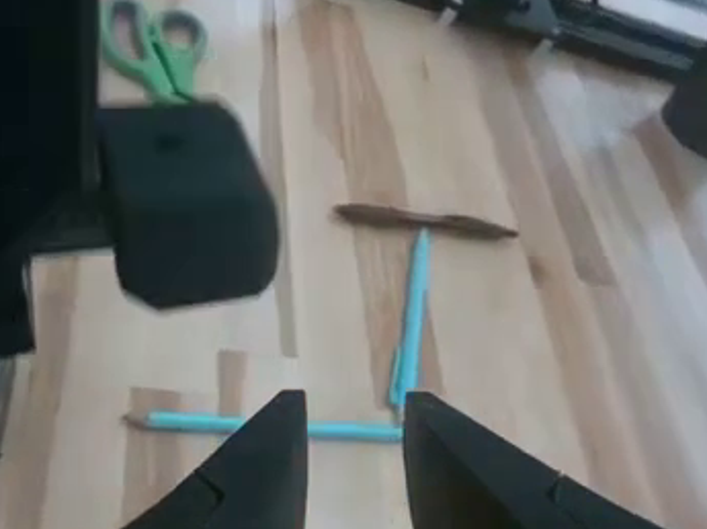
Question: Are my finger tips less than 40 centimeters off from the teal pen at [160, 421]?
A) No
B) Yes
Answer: B) Yes

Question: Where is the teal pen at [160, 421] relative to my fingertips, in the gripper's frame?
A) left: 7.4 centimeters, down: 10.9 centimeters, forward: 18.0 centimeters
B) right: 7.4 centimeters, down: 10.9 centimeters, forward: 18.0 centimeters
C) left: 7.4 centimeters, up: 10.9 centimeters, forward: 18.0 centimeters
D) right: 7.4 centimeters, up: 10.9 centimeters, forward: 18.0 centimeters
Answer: A) left: 7.4 centimeters, down: 10.9 centimeters, forward: 18.0 centimeters

